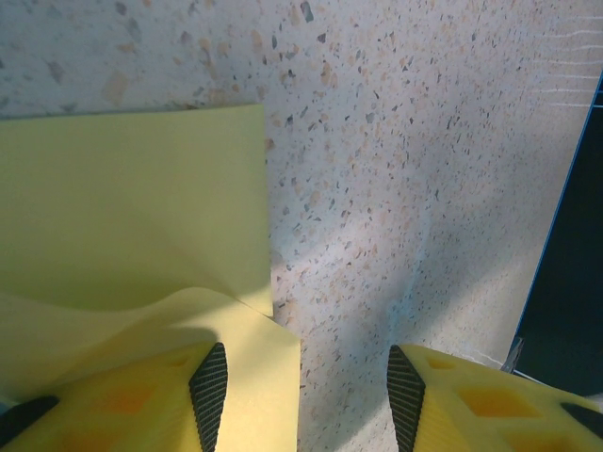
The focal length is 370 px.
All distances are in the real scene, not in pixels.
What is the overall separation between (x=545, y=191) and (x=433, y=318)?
0.818 feet

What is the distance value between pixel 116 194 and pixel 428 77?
0.388 feet

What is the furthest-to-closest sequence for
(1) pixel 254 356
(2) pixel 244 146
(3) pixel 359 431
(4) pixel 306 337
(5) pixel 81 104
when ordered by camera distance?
1. (3) pixel 359 431
2. (4) pixel 306 337
3. (1) pixel 254 356
4. (2) pixel 244 146
5. (5) pixel 81 104

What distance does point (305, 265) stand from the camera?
114 millimetres

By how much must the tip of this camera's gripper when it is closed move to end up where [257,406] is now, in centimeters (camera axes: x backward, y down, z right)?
(-2.0, 2.2, -1.5)

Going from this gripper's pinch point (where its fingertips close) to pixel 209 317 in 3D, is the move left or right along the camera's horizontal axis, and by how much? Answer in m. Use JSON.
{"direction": "left", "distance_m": 0.024}

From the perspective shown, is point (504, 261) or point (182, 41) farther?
point (504, 261)

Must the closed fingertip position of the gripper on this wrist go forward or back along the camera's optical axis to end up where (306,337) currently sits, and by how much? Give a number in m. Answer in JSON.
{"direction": "forward", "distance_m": 0.034}

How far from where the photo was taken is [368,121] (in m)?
0.117

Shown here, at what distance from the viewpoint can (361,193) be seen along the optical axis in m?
0.125

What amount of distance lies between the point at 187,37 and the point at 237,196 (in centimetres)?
3.4

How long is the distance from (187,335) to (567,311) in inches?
24.57

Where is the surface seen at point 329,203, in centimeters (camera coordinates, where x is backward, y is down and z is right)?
(-11.4, -0.7, 0.9)

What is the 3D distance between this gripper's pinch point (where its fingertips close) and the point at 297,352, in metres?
0.030

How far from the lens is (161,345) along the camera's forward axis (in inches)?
3.19

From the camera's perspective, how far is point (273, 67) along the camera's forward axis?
0.275ft

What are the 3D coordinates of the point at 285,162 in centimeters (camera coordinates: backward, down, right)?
(-9.5, -1.6, -0.4)

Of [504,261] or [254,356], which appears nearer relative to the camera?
[254,356]

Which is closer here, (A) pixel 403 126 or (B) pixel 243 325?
(B) pixel 243 325

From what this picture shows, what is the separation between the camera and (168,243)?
0.075 meters

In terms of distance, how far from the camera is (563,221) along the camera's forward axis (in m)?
0.517

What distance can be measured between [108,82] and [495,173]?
0.232 m

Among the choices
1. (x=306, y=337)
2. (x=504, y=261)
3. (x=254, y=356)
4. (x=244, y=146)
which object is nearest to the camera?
(x=244, y=146)

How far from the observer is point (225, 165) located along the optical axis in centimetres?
8.1

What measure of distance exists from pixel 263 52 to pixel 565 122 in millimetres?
385

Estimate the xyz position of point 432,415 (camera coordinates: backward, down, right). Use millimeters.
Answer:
(-63, 33, 23)

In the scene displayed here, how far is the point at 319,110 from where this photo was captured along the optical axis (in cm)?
9.9
